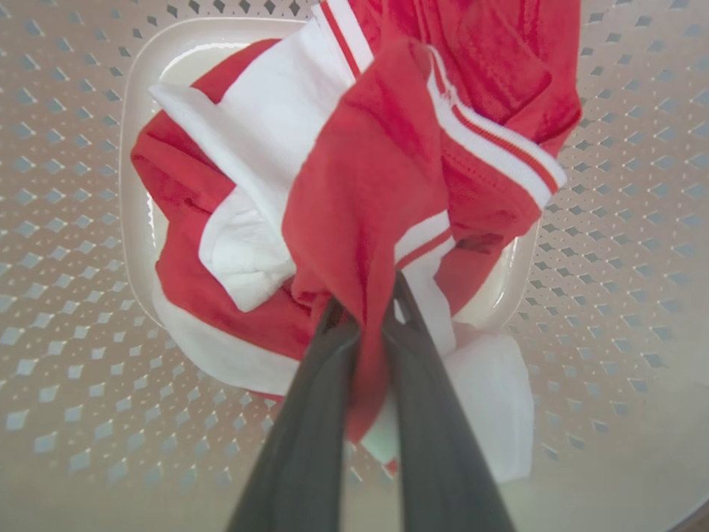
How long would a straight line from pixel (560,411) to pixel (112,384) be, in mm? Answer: roughly 222 mm
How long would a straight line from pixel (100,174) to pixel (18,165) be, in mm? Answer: roughly 43 mm
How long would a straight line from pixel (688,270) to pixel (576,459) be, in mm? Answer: roughly 103 mm
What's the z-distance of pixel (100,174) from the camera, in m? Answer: 0.178 m from the camera.
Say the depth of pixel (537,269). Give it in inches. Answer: About 10.0 in from the camera.
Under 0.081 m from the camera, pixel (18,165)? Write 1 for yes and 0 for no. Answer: 0
